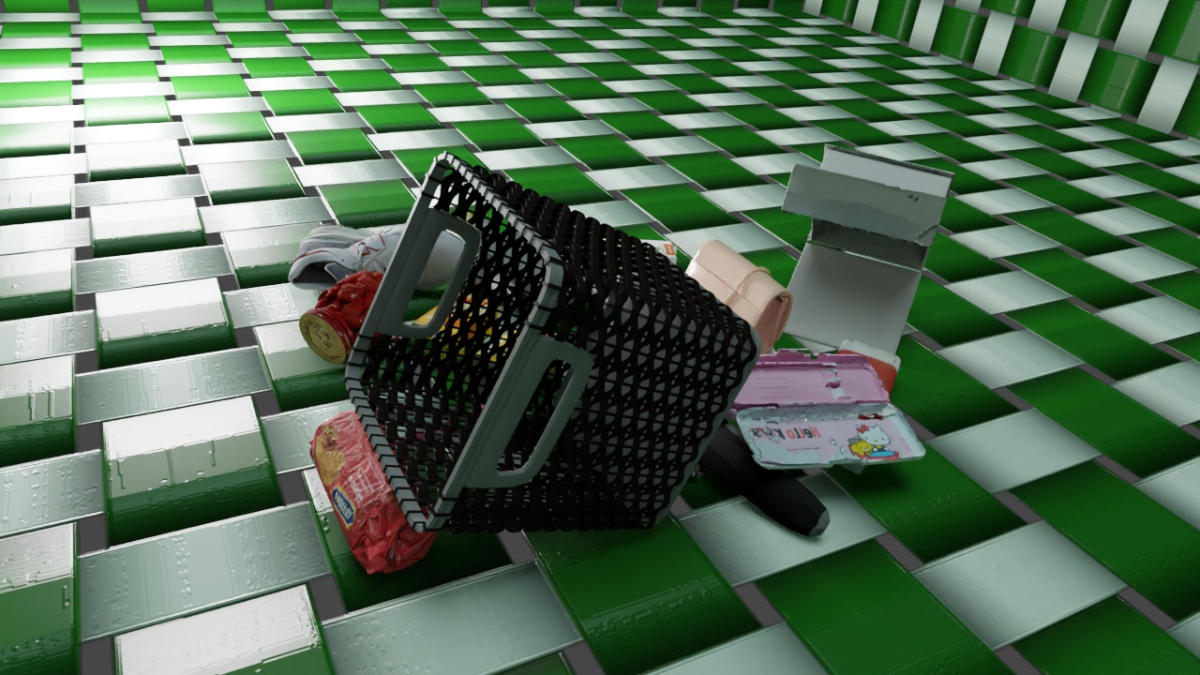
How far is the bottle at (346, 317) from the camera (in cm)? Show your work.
Opposite edges: (365, 271), (326, 361)
True span across the line of sight: about 11.5 cm
Span in the image = sqrt((365 - 326)^2 + (361 - 271)^2) = 98 px
Focal length: about 860 px
Depth = focal length * true span / span in the image = 860 * 11.5 / 98 = 100.9 cm
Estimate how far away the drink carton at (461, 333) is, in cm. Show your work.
Opposite edges: (413, 321), (495, 321)
True span across the line of sight: about 10.0 cm
Span in the image = 495 - 413 = 82 px
Depth = focal length * true span / span in the image = 860 * 10.0 / 82 = 104.9 cm
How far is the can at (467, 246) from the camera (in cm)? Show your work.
Opposite edges: (452, 213), (461, 284)
True span across the line of sight: about 10.2 cm
Span in the image = sqrt((461 - 452)^2 + (284 - 213)^2) = 72 px
Depth = focal length * true span / span in the image = 860 * 10.2 / 72 = 121.8 cm
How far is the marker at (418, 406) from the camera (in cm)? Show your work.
Opposite edges: (369, 404), (482, 404)
True span across the line of sight: about 12.0 cm
Span in the image = 482 - 369 = 113 px
Depth = focal length * true span / span in the image = 860 * 12.0 / 113 = 91.3 cm
